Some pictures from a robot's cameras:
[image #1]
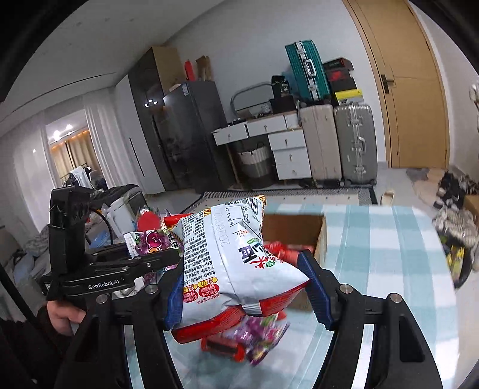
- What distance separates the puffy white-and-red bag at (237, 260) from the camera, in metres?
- Around 0.09 m
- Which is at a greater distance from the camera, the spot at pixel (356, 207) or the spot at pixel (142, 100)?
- The spot at pixel (142, 100)
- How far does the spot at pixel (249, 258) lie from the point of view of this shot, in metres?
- Around 0.09 m
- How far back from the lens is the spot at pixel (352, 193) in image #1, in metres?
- Around 1.48 m
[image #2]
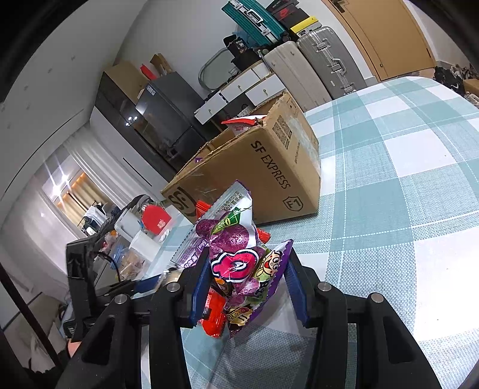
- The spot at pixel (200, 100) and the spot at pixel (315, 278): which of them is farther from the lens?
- The spot at pixel (200, 100)
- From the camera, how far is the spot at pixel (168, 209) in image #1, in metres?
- Around 2.31 m
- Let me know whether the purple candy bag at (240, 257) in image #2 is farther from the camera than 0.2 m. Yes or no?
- No
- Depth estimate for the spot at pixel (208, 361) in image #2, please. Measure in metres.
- Around 0.12 m
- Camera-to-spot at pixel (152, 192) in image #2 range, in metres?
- Around 3.26 m
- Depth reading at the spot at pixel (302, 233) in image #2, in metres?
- Around 0.17 m
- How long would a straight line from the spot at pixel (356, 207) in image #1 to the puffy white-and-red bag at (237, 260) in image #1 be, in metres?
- Around 0.49 m
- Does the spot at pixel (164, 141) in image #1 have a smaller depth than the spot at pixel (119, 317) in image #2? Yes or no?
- No
